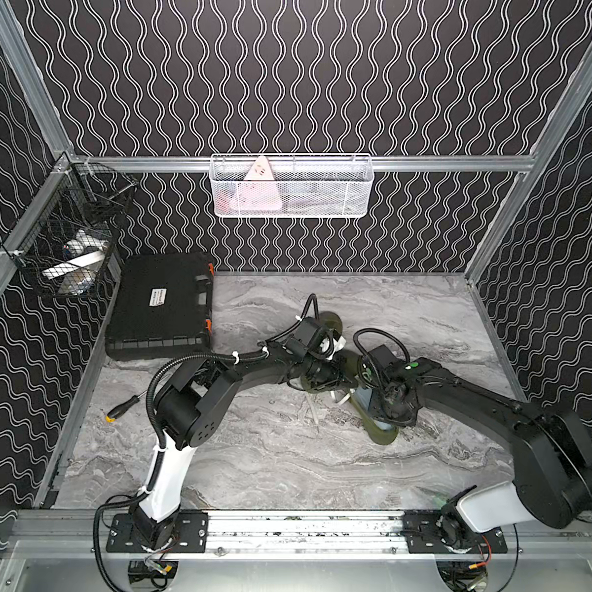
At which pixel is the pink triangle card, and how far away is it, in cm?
(259, 193), 88.4 cm
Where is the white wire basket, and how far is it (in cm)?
(236, 195), 89.5 cm
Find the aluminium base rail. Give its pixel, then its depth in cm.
(373, 532), 77.1 cm
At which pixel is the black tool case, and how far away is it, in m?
(164, 305), 1.049 m
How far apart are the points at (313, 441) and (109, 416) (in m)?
0.500
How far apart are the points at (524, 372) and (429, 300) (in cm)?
32.4
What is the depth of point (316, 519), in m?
0.785
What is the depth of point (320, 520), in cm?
78.6
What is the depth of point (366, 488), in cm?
81.9
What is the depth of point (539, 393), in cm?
94.1
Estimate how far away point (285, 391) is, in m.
0.968
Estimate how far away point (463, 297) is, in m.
1.175
